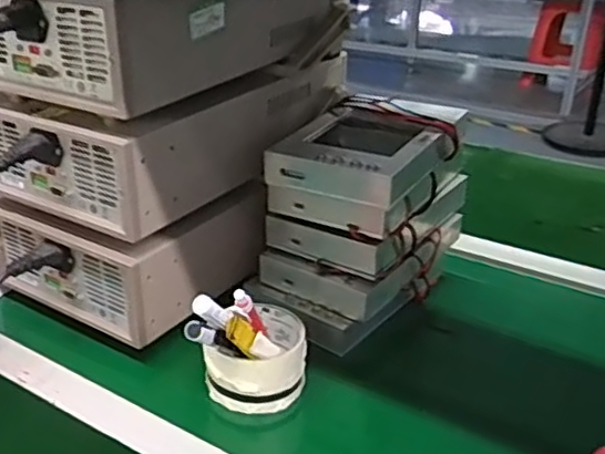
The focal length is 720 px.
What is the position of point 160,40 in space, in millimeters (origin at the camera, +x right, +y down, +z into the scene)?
(-111, -145, 562)

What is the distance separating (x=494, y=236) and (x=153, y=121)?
52.0 centimetres

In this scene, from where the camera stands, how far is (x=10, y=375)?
0.635 m

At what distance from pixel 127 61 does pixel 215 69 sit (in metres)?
0.117

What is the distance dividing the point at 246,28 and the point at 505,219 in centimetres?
47.6

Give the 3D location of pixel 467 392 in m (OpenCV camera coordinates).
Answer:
(0.162, 0.165, 0.724)

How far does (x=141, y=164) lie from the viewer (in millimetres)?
583

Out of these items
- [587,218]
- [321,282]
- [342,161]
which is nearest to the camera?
[342,161]

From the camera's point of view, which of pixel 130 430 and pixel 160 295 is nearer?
pixel 130 430

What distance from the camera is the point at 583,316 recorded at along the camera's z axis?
765 millimetres

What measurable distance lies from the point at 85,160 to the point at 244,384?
0.768 feet

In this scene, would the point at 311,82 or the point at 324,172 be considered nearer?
the point at 324,172

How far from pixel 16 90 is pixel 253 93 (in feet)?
0.724

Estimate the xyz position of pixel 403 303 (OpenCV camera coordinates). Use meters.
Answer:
(0.105, 0.081, 0.764)

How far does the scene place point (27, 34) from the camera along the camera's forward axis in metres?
0.579

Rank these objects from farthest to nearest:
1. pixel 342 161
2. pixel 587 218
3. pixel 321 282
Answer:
pixel 587 218 > pixel 321 282 > pixel 342 161

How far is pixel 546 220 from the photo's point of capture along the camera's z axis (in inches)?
39.22

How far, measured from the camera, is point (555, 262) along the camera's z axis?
0.886 m

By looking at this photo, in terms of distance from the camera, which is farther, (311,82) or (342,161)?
(311,82)

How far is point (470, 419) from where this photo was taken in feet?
2.310

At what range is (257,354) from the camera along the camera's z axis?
0.575m

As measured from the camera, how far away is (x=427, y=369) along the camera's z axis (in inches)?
31.00

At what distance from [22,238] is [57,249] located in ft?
0.232
